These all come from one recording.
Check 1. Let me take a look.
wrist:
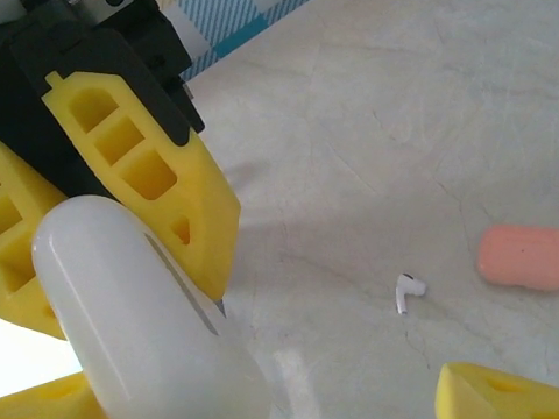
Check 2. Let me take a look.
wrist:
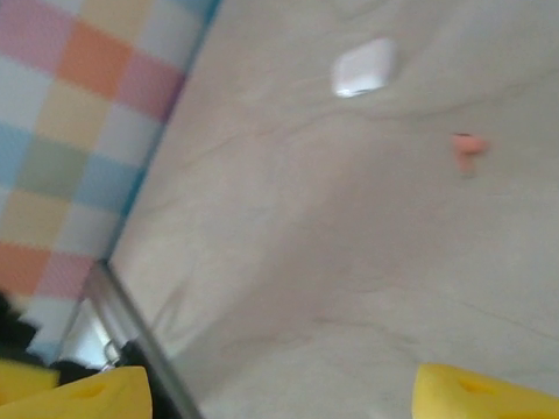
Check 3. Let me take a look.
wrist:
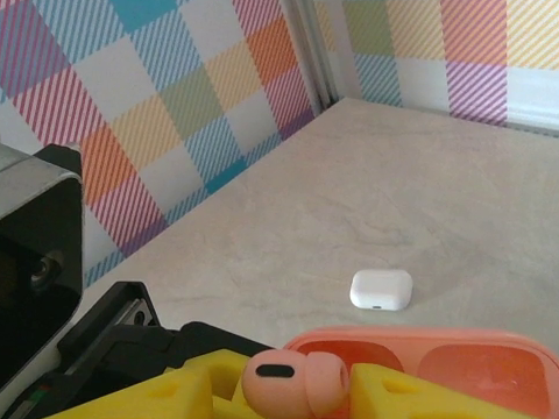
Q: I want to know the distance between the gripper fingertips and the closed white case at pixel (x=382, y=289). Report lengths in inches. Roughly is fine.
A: approx. 15 in
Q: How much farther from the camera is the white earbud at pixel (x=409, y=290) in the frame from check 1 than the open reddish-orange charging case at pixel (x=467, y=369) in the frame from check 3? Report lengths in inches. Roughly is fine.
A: 10 in
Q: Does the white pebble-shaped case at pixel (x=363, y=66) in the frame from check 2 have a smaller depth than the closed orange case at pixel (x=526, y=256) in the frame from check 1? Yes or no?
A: no
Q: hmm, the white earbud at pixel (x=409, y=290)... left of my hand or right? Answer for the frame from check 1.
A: right
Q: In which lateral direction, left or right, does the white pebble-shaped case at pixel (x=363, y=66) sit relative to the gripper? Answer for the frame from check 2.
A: right
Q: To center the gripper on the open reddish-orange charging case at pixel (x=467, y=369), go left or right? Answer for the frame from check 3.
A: right
